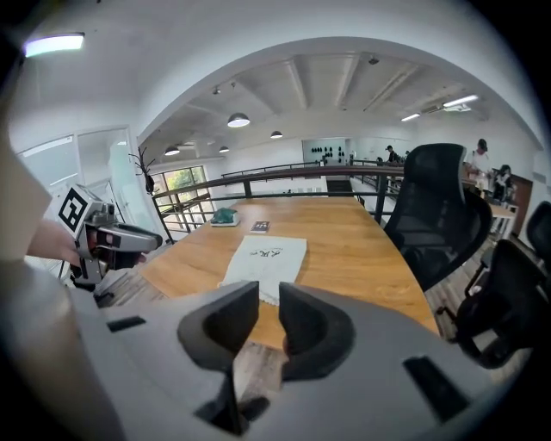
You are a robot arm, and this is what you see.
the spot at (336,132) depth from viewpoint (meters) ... 4.9
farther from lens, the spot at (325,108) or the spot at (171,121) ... spot at (325,108)
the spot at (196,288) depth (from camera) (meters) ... 0.3
